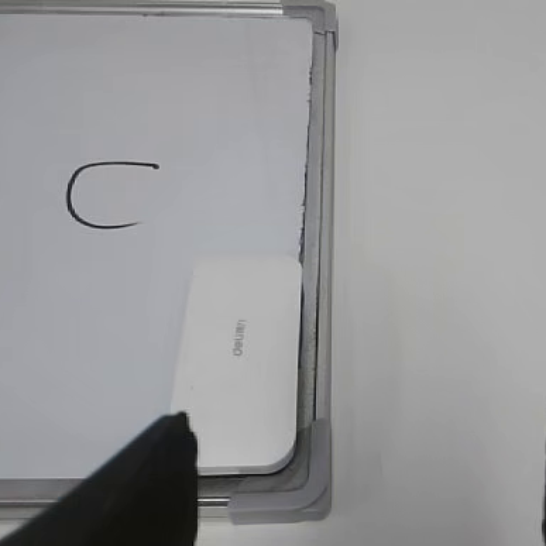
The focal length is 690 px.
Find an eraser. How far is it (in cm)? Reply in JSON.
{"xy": [239, 360], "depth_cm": 36.1}
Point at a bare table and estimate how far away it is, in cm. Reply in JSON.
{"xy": [517, 212], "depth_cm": 47.0}
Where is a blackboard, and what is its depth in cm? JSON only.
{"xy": [9, 354], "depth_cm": 38.1}
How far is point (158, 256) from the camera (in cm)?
42.6
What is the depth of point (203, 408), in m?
0.338
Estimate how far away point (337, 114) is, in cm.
52.6
